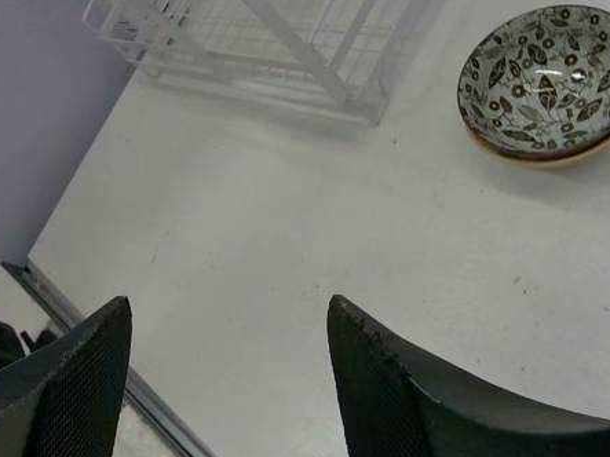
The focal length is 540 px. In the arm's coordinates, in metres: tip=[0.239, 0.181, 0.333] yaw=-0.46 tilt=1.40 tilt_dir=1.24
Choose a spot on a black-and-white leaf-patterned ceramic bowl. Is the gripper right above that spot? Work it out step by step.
Black-and-white leaf-patterned ceramic bowl: pixel (556, 81)
Going straight down, the gripper lands at: (507, 423)
Error right in the picture ≈ 0.097 m
Error up in the picture ≈ 0.240 m
Picture right, in the arm's axes = (cos(yaw), sin(yaw)) = (cos(-0.46), sin(-0.46)) = (0.896, -0.444)
Picture up, in the arm's axes = (-sin(yaw), cos(yaw)) = (0.444, 0.896)
Move = error right × picture right + error up × picture up = 0.097 × (0.896, -0.444) + 0.240 × (0.444, 0.896) = (0.193, 0.172) m
Goal = tip + move = (0.239, 0.181) + (0.193, 0.172) = (0.432, 0.353) m
Distance to move = √(0.193² + 0.172²) = 0.259 m
Lined up (within 0.02 m)? 0.259 ≥ 0.02, so no
